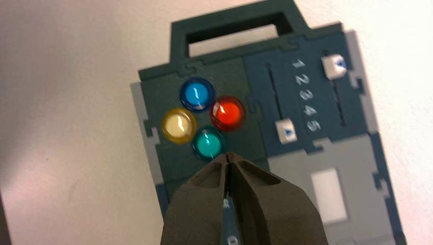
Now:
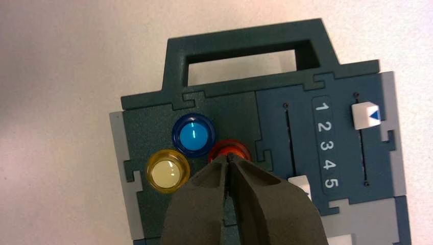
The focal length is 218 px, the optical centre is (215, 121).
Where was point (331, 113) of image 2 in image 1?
[306, 67]
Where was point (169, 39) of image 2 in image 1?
[172, 23]
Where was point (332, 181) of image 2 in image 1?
[313, 123]
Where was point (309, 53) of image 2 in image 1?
[285, 25]
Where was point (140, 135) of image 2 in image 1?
[155, 98]
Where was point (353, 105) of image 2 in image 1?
[322, 58]
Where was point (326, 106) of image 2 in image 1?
[301, 62]
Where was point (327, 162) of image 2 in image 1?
[306, 107]
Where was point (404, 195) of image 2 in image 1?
[376, 131]
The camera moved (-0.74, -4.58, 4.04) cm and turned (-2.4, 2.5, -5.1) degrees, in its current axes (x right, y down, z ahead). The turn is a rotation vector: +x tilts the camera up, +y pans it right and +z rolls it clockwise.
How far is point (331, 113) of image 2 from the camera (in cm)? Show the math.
In image 1: (306, 67)
Lens distortion: small
Without the rotation = (306, 67) rotated by (2.4, -2.5, 5.1) degrees = (301, 66)
Disparity in y = 66 - 113 = -47 px
Pixels from centre = 66 - 121 = -55 px
Depth = (focal length * move down - pixels from centre * move ahead) / disparity = (218 * (-4.58) - (-55) * 4.04) / (-47) = (-998.44 - (-222.2)) / (-47) = -776.24 / (-47) = 16.5 cm
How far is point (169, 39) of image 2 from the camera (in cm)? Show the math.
In image 1: (172, 23)
Lens distortion: small
Without the rotation = (172, 23) rotated by (2.4, -2.5, 5.1) degrees = (171, 7)
Disparity in y = 7 - 39 = -32 px
Pixels from centre = 7 - 121 = -114 px
Depth = (focal length * move down - pixels from centre * move ahead) / disparity = (218 * (-4.58) - (-114) * 4.04) / (-32) = (-998.44 - (-460.56)) / (-32) = -537.88 / (-32) = 16.8 cm
